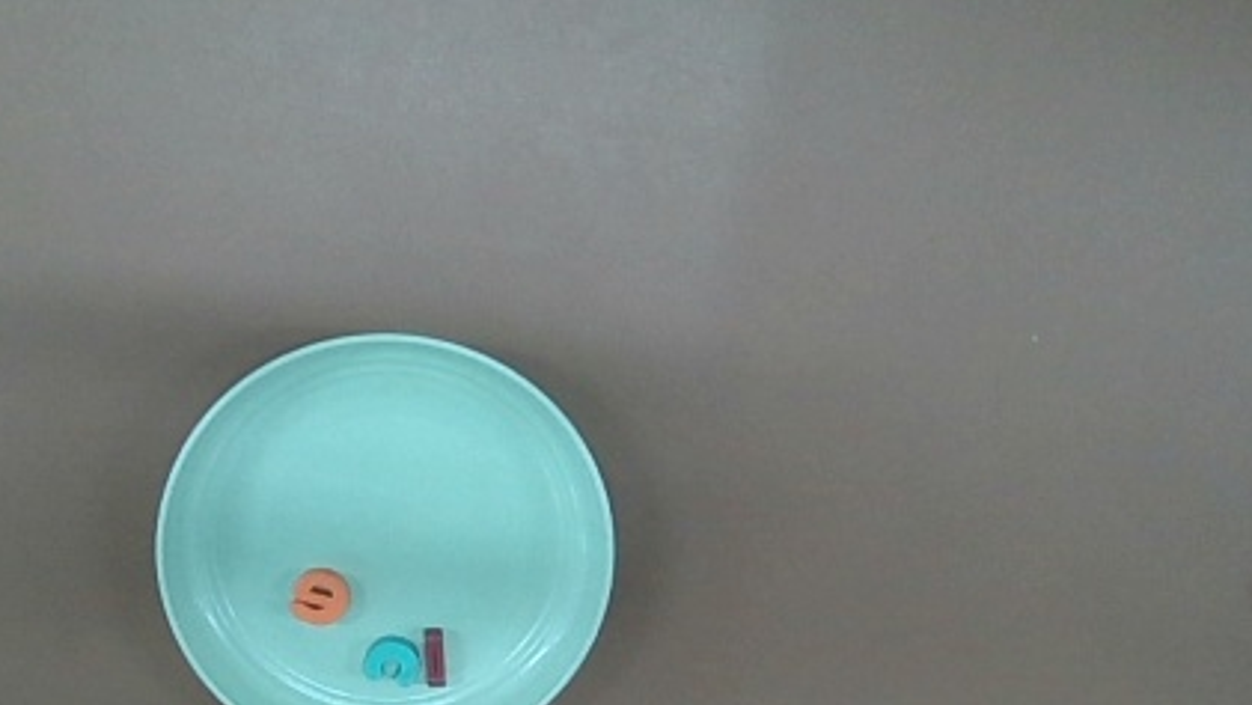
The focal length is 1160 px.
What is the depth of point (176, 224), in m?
0.49
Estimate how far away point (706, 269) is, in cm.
50.3
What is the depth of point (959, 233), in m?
0.50
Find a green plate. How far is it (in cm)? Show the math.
Pixel: (391, 462)
Opposite edges: (156, 551), (614, 551)
Apparent size = 614 − 156 = 458 px
Physical size ≈ 19.9 cm
Depth = focal length × physical size / apparent size = 1160 × 19.9 / 458 = 50.4 cm
